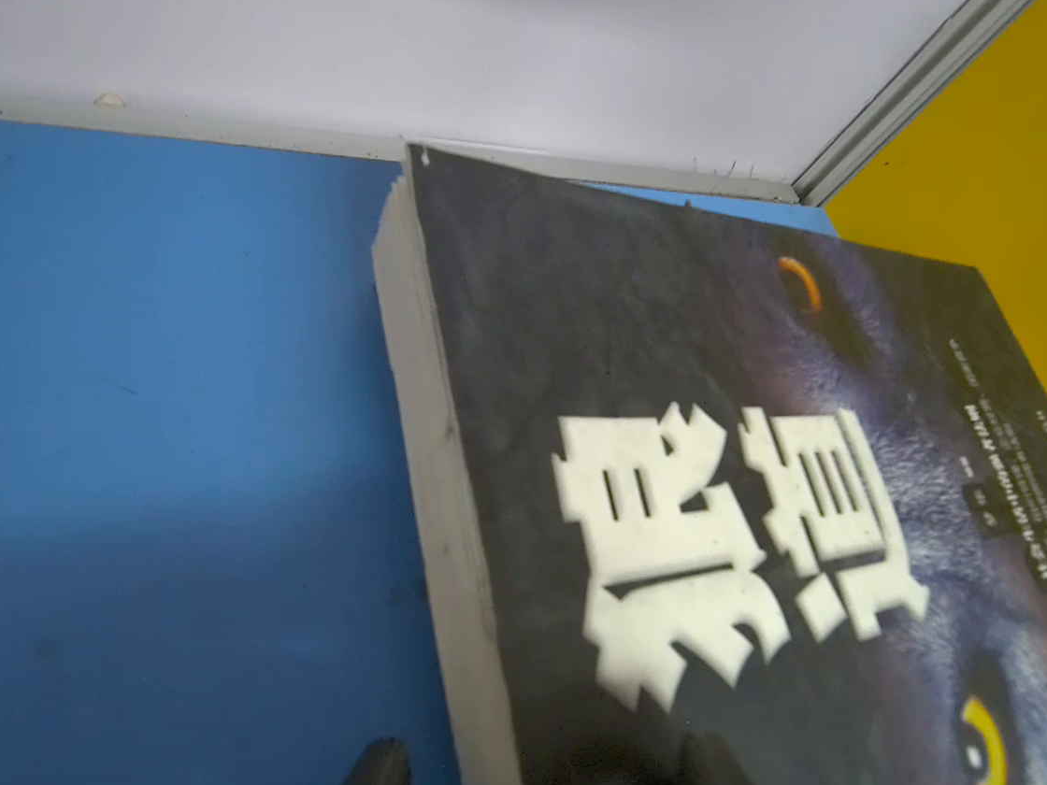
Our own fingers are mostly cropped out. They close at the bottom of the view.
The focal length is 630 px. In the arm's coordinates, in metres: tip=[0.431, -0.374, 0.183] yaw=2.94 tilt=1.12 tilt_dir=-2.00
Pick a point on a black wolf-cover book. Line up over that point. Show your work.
Black wolf-cover book: pixel (738, 494)
Going straight down, the gripper lands at: (522, 780)
Offset right in the picture ≈ 0.037 m
Offset up in the picture ≈ 0.044 m
Picture right, in the arm's axes = (cos(yaw), sin(yaw)) = (cos(2.94), sin(2.94)) = (-0.980, 0.200)
Picture up, in the arm's axes = (-sin(yaw), cos(yaw)) = (-0.200, -0.980)
Move = offset right · picture right + offset up · picture up = 0.037 · (-0.980, 0.200) + 0.044 · (-0.200, -0.980) = (-0.045, -0.036) m
Goal = tip + move = (0.431, -0.374) + (-0.045, -0.036) = (0.386, -0.410) m
Distance to move = √((-0.045)² + (-0.036)²) = 0.058 m
Lined up already (within 0.02 m)? 0.058 ≥ 0.02, so no
